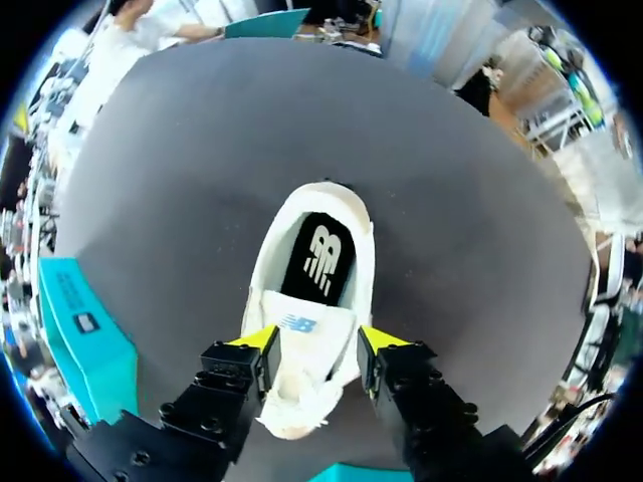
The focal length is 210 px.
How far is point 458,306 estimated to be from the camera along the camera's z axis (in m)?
0.222

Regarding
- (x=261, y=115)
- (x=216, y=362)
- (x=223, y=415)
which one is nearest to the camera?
(x=223, y=415)

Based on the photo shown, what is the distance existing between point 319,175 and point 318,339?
0.178 metres

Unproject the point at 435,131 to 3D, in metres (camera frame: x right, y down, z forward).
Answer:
(0.161, -0.160, 0.232)

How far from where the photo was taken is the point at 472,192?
0.743 ft

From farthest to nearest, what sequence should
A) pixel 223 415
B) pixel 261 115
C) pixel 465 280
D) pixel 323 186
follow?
pixel 261 115 → pixel 465 280 → pixel 323 186 → pixel 223 415

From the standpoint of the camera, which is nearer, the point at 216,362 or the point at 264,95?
the point at 216,362

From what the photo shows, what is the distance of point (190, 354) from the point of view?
0.783 ft

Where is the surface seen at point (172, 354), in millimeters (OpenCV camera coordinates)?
(-231, 171, 241)

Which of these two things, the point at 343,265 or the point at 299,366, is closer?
the point at 299,366

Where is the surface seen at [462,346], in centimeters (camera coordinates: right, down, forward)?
(19.6, 13.9, 21.9)

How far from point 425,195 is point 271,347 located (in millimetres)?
233

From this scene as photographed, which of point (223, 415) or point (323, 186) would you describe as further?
point (323, 186)

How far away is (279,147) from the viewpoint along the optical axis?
0.242 metres

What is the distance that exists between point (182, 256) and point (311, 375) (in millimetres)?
224

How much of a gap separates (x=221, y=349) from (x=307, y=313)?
0.072 m

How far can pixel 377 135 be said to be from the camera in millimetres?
236

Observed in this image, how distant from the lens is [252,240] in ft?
0.783

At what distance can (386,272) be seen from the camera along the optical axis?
0.229 meters

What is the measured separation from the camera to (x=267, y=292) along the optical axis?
0.483 feet

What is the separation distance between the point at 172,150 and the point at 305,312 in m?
0.320

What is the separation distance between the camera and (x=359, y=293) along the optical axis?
5.76 inches

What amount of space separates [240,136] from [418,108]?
0.254m
